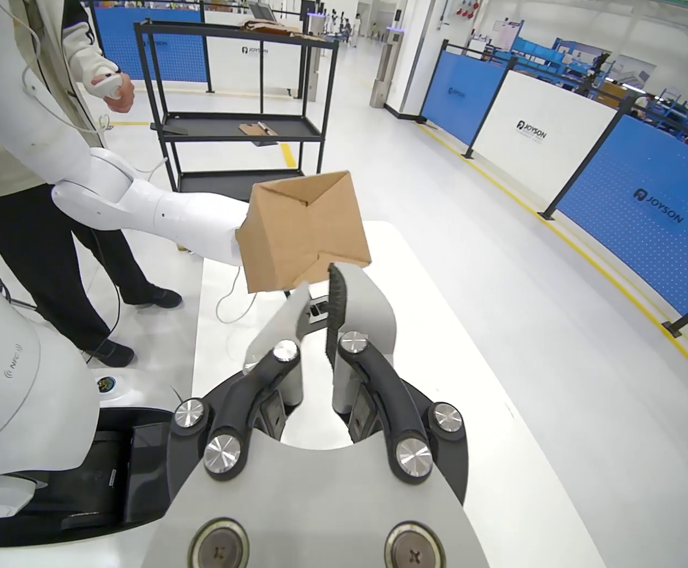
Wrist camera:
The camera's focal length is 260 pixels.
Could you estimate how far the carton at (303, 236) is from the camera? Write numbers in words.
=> twenty-one centimetres
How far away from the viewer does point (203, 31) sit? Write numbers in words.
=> eighty-eight centimetres
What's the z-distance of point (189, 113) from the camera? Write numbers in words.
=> one hundred twenty-three centimetres
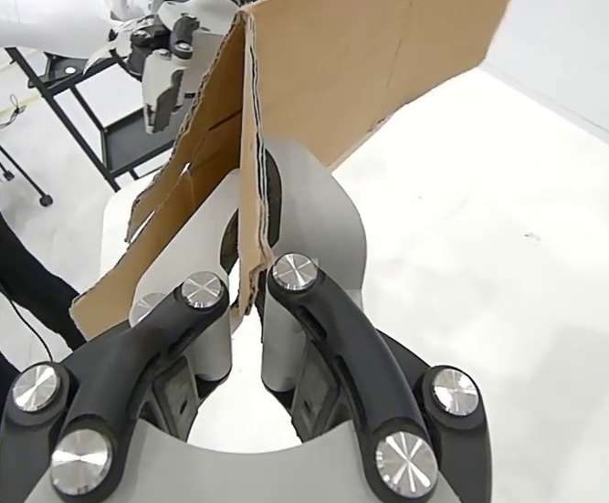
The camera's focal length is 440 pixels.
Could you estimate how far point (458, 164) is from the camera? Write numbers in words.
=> fifty centimetres
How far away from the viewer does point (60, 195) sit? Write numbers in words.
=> two hundred four centimetres
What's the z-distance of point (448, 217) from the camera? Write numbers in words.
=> forty-six centimetres
